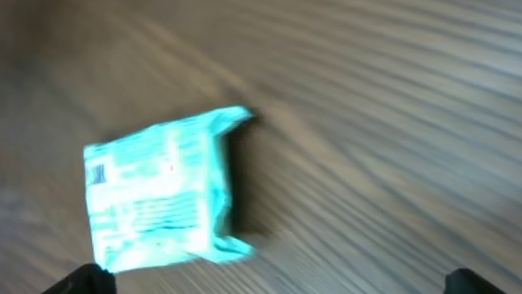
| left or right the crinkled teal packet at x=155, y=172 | left |
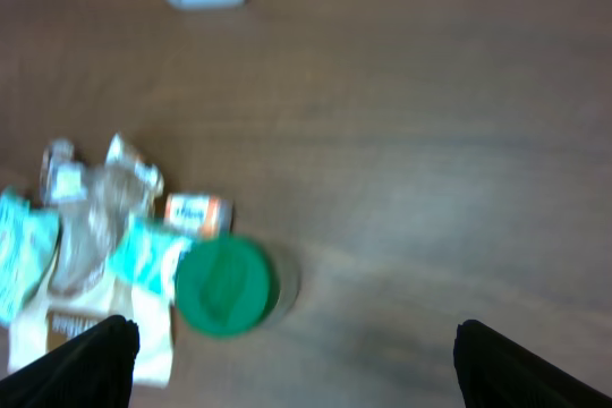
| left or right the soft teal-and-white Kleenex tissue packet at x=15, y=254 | left |
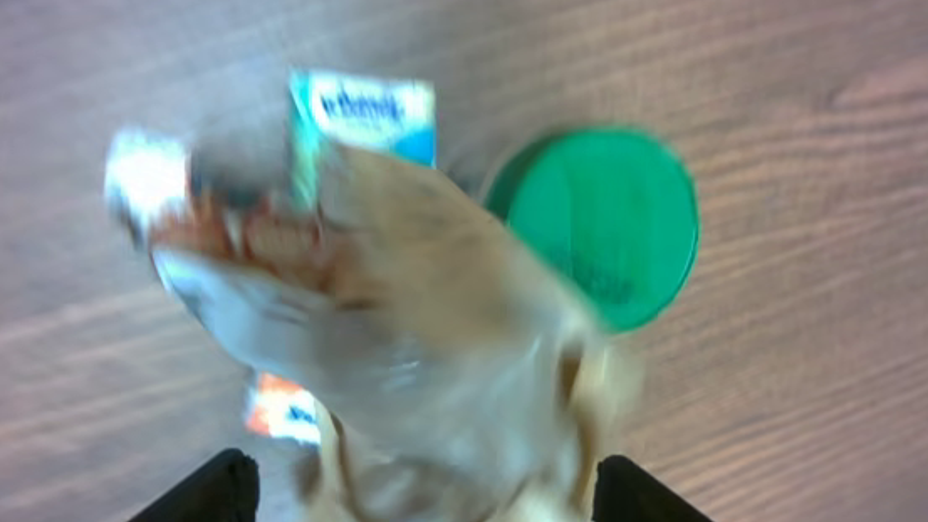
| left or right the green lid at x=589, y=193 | right |
